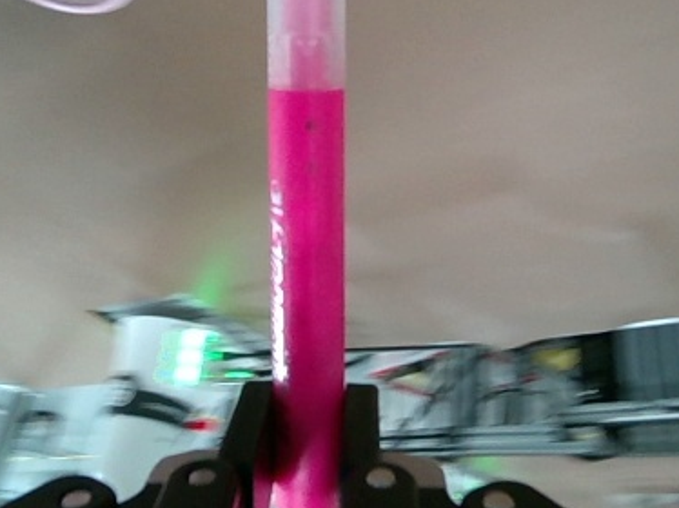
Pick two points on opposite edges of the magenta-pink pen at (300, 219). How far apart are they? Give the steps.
True span: about 1.4 cm
Endpoints: (271, 219), (344, 220)
Apparent span = sqrt((344 - 271)^2 + (220 - 219)^2) = 73 px
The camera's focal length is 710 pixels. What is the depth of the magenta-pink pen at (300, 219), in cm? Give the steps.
Depth = focal length * true span / apparent span = 710 * 1.4 / 73 = 13.6 cm
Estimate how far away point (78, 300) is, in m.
1.011
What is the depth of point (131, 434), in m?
0.926
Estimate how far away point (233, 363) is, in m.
1.014
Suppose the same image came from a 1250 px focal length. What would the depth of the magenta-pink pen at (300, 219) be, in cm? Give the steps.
Depth = focal length * true span / apparent span = 1250 * 1.4 / 73 = 24.0 cm
